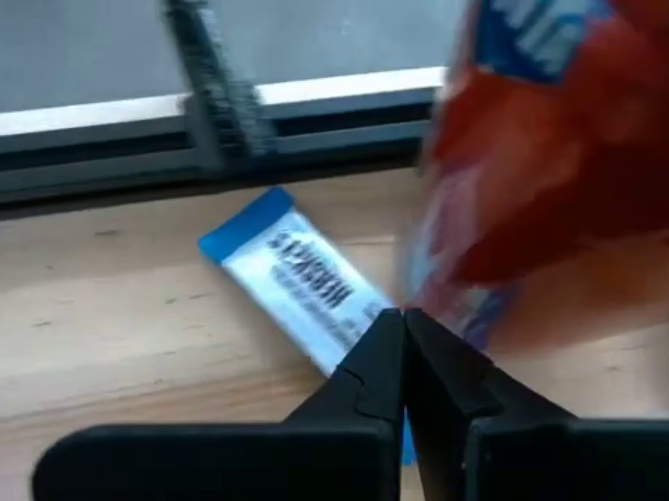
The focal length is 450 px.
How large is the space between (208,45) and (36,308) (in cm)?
10.3

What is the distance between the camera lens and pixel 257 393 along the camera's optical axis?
0.146 m

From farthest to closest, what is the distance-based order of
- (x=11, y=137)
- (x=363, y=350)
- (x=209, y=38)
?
(x=11, y=137) > (x=209, y=38) > (x=363, y=350)

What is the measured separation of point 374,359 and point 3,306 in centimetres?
14.1

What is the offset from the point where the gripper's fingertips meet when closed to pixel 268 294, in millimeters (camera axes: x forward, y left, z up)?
(37, 39, 5)

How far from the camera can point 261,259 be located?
0.492 feet

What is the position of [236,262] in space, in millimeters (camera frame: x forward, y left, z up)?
(151, 32, -4)

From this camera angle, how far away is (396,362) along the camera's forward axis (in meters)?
0.075

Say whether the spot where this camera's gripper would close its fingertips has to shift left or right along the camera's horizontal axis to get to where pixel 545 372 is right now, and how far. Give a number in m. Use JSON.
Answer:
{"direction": "right", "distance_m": 0.052}

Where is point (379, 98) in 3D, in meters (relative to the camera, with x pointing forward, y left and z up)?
(0.157, -0.016, 0.053)

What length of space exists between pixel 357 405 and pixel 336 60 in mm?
159

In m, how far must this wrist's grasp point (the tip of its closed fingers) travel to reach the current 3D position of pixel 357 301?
0.036

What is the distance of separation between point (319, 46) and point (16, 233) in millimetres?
134

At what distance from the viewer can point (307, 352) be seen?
0.455 feet

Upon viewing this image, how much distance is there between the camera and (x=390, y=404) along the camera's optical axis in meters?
0.062

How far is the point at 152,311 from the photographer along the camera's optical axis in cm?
15.5

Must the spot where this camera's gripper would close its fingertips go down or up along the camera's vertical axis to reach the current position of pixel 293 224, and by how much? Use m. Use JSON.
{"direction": "up", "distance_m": 0.027}

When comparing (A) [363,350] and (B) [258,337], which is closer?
(A) [363,350]

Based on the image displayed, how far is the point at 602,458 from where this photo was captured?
0.111ft

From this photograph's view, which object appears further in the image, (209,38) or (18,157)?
(18,157)

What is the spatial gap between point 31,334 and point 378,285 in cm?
11.5

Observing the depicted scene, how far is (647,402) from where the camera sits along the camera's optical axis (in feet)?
0.460

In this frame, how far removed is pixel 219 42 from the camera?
5.37 inches

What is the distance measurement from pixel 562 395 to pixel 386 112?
0.112 metres

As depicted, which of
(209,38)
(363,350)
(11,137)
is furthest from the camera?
(11,137)

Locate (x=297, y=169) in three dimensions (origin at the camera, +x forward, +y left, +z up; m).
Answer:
(0.162, 0.013, 0.029)
